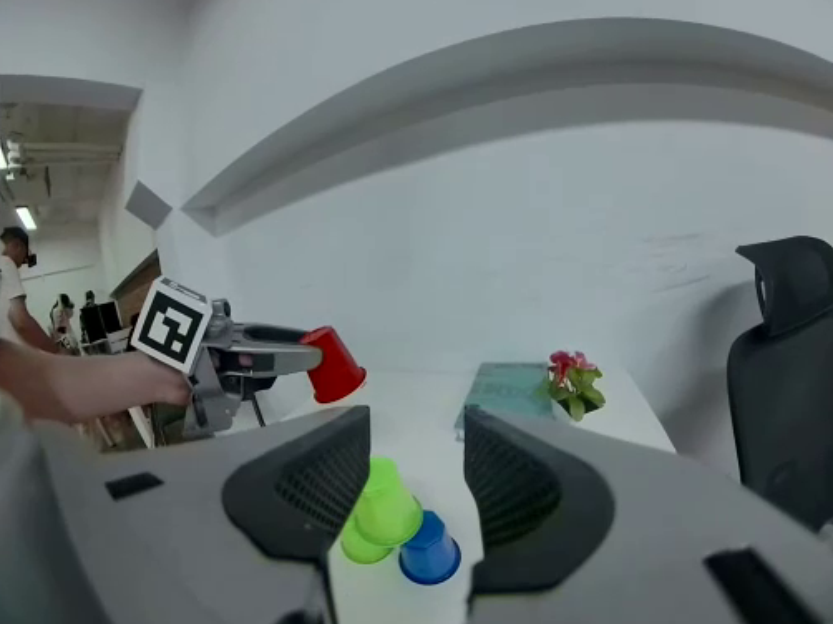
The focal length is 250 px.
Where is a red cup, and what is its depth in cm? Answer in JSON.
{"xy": [337, 375], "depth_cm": 28.1}
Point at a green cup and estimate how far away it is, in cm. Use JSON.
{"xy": [385, 516], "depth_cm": 18.7}
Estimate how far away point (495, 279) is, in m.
0.578
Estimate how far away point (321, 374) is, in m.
0.276
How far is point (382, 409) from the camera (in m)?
0.553
